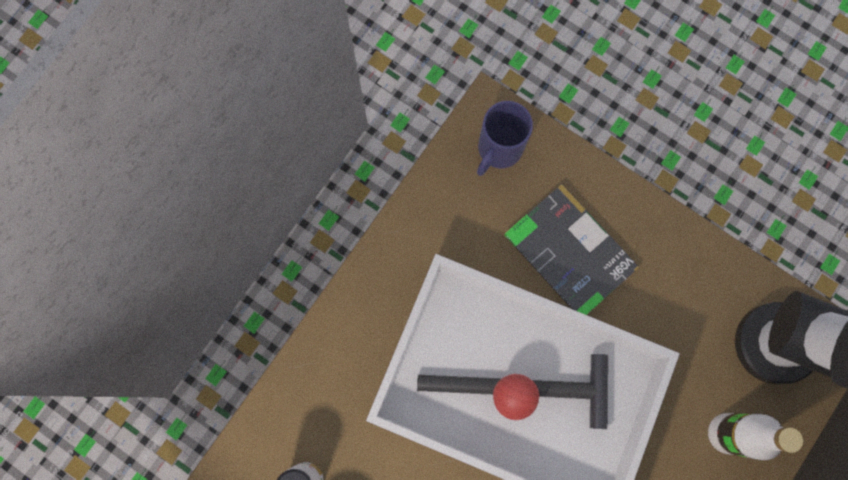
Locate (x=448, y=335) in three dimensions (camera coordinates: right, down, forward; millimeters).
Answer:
(37, 146, 1369)

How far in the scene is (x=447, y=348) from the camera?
53.75 inches

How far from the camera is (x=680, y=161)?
2301mm

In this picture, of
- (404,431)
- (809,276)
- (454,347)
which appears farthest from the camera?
(809,276)

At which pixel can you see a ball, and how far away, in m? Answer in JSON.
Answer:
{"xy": [516, 397], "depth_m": 1.265}

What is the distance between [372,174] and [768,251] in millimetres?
1020

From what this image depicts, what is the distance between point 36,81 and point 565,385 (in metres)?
0.826

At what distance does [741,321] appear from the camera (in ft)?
4.482

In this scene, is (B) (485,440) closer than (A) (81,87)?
No

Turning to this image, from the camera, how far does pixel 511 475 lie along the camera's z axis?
1263mm

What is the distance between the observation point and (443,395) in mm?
1353

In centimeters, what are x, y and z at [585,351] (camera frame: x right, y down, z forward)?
(24.6, 17.0, 136.5)

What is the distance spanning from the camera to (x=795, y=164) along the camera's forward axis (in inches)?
90.59

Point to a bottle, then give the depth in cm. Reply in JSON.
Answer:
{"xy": [752, 436], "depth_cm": 119.0}

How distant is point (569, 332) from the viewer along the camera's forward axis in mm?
1370

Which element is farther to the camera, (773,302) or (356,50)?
(356,50)

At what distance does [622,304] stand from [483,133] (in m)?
0.342

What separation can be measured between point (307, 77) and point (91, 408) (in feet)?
3.490

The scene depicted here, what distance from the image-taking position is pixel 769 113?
2.325m
